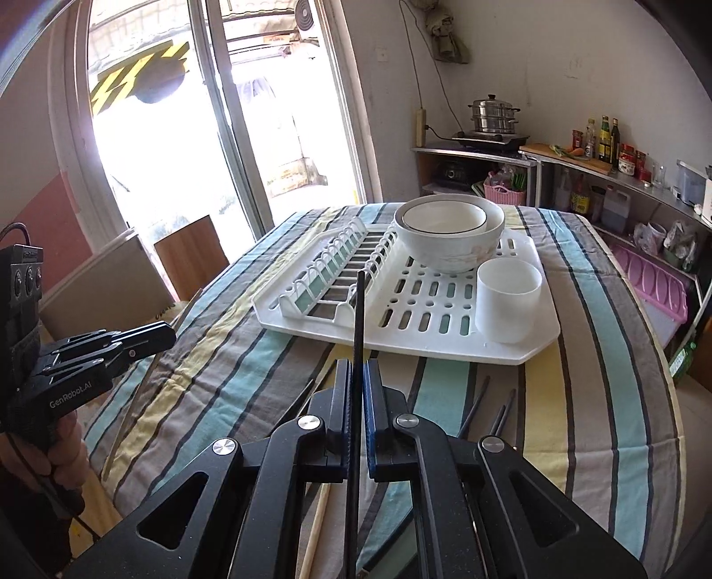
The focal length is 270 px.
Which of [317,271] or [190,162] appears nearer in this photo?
[317,271]

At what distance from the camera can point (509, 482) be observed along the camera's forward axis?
0.049 metres

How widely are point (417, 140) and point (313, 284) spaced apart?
55.37 inches

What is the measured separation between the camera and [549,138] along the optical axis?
1050mm

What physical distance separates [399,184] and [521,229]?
1173mm

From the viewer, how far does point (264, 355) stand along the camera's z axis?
12.37 inches

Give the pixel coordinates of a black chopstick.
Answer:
(359, 312)

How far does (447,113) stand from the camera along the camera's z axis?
1383mm

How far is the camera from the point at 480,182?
4.222ft

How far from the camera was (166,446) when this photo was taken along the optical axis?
22.1cm

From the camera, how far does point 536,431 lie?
175 mm

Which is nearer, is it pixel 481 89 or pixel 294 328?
pixel 294 328

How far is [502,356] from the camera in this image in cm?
22.8

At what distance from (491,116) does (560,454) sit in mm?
1483

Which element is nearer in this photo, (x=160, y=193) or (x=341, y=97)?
(x=160, y=193)

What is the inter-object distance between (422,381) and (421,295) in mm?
125

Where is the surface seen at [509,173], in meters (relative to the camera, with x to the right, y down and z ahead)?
(0.767, -0.616, 1.090)

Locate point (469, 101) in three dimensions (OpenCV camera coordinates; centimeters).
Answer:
(74.2, -126.6, 130.1)

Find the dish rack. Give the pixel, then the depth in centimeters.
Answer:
[541,330], 23.3 centimeters
